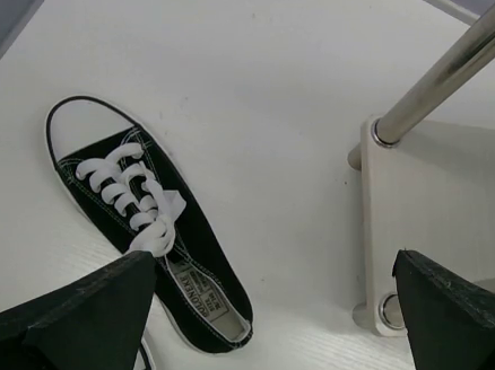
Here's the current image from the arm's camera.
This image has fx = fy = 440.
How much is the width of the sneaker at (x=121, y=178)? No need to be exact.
3 in
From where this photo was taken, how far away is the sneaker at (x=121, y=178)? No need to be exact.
13 in
